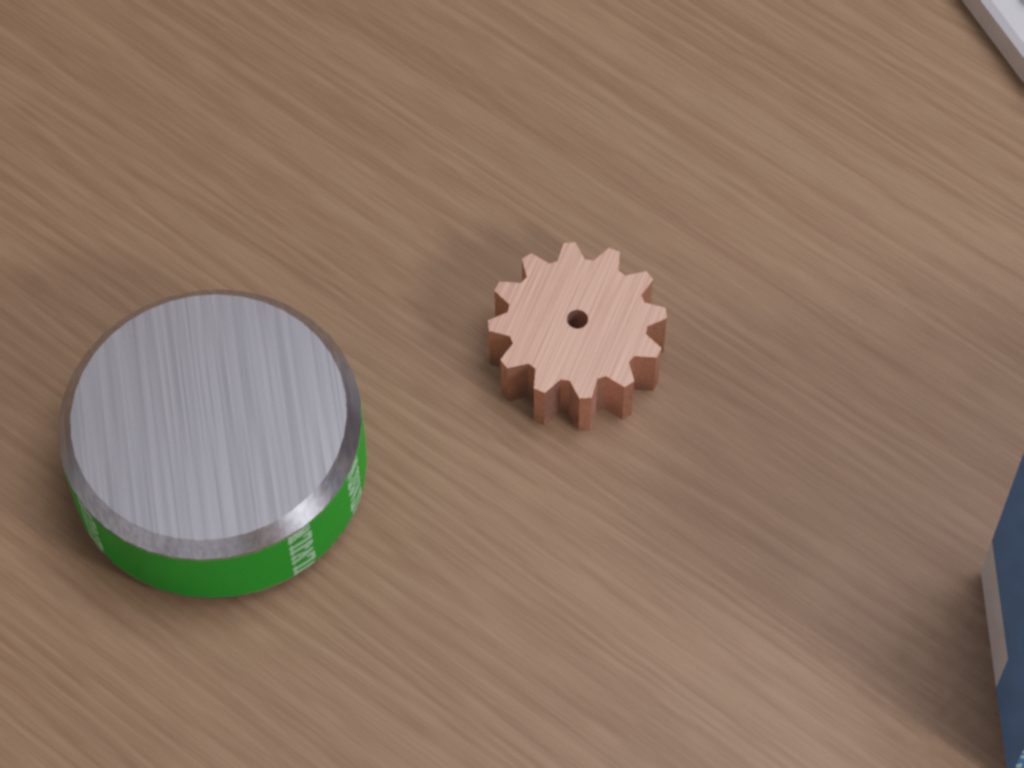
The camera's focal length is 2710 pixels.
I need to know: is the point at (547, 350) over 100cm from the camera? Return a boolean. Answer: false
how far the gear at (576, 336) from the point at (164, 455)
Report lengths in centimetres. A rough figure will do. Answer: 12cm
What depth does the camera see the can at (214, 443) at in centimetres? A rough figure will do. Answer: 75cm
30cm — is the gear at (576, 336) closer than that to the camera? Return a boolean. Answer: false
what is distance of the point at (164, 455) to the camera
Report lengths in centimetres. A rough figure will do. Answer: 75cm
